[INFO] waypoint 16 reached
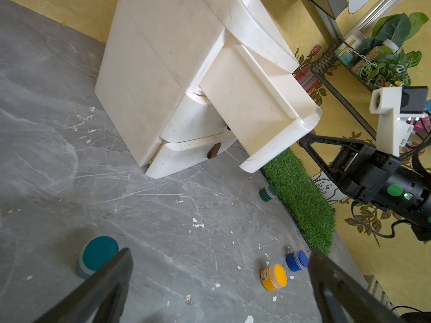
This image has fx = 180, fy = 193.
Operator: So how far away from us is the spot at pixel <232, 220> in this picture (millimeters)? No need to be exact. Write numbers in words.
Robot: Three hundred sixty-five millimetres.
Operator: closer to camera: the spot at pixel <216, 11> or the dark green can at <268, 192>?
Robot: The spot at pixel <216, 11>.
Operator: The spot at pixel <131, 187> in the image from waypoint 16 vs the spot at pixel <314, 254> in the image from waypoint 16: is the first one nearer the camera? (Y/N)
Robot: N.
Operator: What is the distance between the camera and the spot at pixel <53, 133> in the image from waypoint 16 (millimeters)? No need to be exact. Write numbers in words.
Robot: Two hundred forty-eight millimetres.
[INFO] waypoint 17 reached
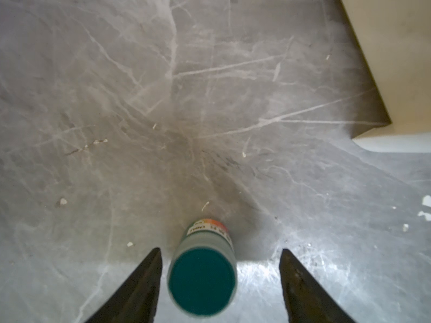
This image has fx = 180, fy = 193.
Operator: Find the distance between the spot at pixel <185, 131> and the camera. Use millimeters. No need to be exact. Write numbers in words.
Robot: One hundred sixteen millimetres.
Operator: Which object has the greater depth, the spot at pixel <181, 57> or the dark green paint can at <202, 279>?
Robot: The spot at pixel <181, 57>.
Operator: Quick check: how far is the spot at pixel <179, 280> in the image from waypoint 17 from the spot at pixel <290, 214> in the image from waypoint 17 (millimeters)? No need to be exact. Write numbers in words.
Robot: Seventy-five millimetres.
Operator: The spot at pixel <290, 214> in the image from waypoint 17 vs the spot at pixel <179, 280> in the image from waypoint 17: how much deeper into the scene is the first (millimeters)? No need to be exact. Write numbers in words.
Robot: Twenty-seven millimetres.
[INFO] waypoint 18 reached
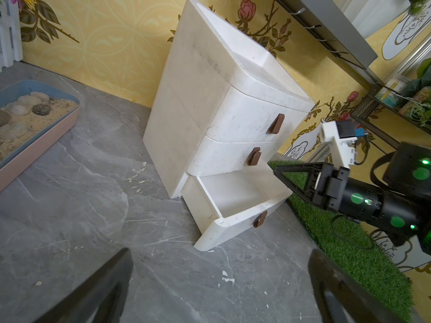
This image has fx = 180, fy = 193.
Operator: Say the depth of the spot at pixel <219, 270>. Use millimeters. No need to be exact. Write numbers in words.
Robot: Three hundred four millimetres.
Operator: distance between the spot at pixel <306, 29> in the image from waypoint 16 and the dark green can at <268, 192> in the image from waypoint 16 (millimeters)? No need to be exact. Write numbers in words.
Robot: Five hundred eighty-nine millimetres.
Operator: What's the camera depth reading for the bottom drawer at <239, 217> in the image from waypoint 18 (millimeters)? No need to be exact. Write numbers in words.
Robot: Two hundred ninety-six millimetres.
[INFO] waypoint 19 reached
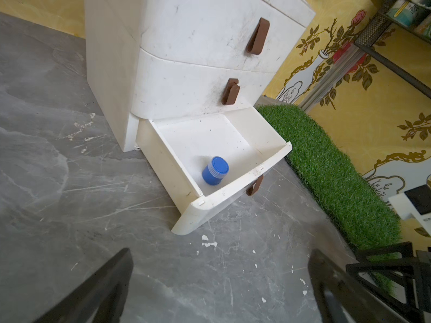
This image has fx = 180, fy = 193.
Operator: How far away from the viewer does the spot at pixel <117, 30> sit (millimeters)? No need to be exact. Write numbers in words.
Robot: One hundred eighty-six millimetres.
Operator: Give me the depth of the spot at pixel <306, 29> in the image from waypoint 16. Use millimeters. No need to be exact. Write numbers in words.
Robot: Six hundred forty-four millimetres.
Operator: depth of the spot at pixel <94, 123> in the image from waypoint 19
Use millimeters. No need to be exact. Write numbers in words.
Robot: Two hundred eighty-one millimetres.
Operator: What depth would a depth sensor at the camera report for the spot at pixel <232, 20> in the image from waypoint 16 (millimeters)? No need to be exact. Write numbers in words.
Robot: One hundred sixty-seven millimetres.
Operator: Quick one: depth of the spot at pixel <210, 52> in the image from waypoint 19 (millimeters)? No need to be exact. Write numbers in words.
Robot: One hundred ninety-six millimetres.
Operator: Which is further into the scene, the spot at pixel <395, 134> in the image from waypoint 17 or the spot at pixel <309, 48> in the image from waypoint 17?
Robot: The spot at pixel <309, 48> in the image from waypoint 17.
